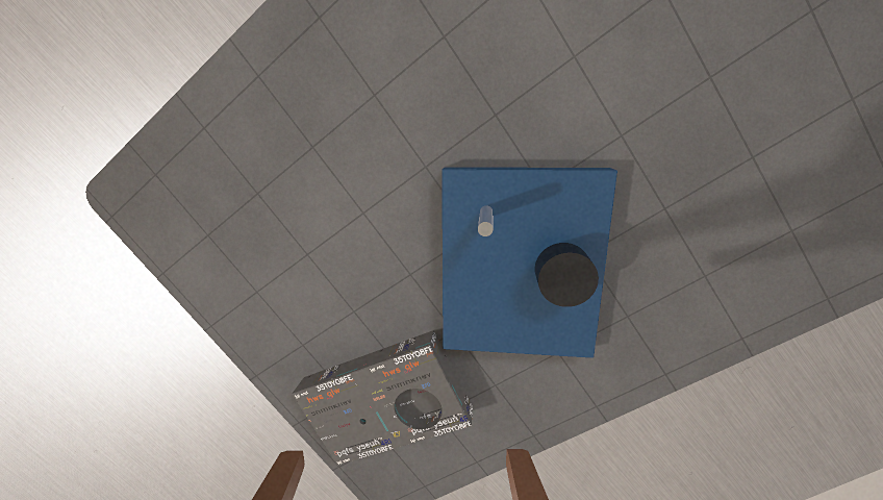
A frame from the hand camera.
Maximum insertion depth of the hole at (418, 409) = 0.4 in
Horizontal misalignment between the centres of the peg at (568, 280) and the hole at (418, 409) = 4.7 in
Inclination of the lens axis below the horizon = 71°
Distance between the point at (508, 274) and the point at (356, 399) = 4.8 in
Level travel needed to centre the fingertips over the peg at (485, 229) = 2.6 in
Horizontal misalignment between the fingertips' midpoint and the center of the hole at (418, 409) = 2.4 in
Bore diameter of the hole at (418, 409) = 1.2 in
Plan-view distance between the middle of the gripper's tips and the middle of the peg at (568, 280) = 2.8 in
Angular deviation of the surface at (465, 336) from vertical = 90°
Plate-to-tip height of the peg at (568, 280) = 0.7 in
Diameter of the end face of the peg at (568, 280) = 1.1 in
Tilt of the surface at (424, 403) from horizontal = 0°
